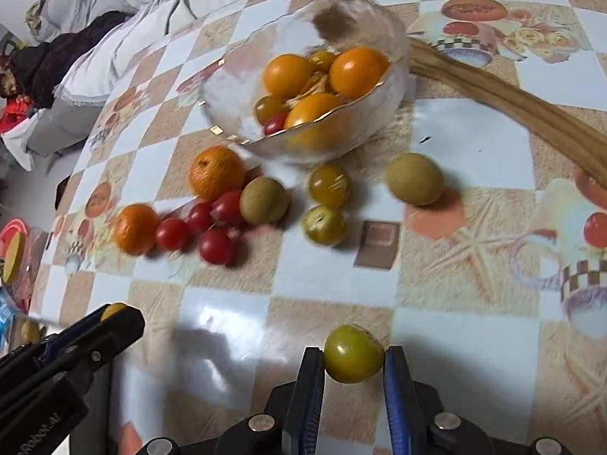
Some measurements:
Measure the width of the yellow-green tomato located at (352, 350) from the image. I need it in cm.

2.2 cm

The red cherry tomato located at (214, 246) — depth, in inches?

7.0 in

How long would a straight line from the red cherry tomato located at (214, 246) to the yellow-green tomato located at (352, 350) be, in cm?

10.6 cm

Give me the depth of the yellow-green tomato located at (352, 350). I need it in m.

0.116 m

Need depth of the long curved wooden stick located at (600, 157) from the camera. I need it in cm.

12.9 cm

